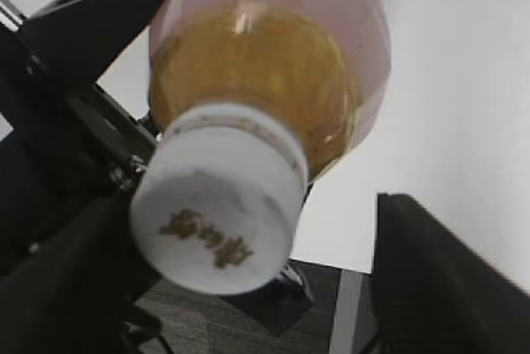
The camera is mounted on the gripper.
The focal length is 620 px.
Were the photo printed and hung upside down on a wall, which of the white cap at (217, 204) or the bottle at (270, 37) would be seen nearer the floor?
the bottle
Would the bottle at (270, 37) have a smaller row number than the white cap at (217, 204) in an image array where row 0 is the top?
yes
